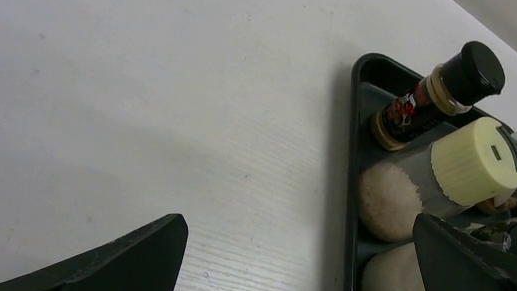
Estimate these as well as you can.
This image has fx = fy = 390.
How much left-right adjustment before the fingers are lined up with the black-capped bottle at (472,76) in m? Use a full sentence.
The lateral shift required before the jaws line up with the black-capped bottle at (472,76) is 0.113 meters right.

Distance from the jaw tips to the black-capped bottle at (472,76) along the approach axis in m? Use a full sentence.
The forward offset of the black-capped bottle at (472,76) from the gripper's fingertips along the gripper's pointing direction is 0.135 meters.

For alignment with the tray at (381,79), is a rightward move of the end effector required?
yes

